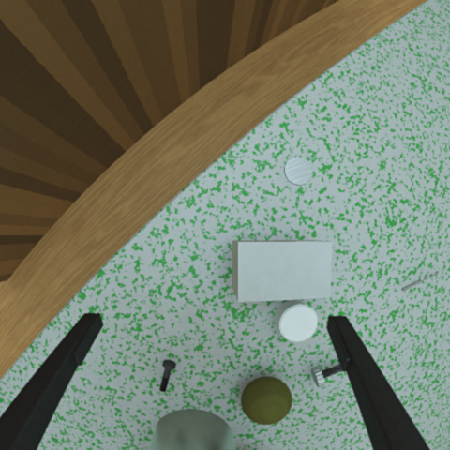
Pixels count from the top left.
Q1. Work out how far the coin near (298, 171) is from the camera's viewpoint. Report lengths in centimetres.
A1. 24.8 centimeters

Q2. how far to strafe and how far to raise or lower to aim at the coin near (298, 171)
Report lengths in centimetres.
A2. right: 6.0 centimeters and up: 2.3 centimeters

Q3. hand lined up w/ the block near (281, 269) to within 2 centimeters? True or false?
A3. false

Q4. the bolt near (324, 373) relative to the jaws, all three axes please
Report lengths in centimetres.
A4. right: 8.4 centimeters, down: 13.8 centimeters and forward: 9.5 centimeters

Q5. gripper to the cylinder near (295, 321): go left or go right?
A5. right

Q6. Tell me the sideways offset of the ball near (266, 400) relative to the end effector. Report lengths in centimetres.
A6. right: 3.0 centimeters

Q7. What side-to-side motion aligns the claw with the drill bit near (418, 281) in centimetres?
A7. right: 18.6 centimeters

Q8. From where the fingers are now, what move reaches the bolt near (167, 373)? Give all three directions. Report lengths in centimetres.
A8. left: 5.1 centimeters, down: 12.8 centimeters and forward: 8.9 centimeters

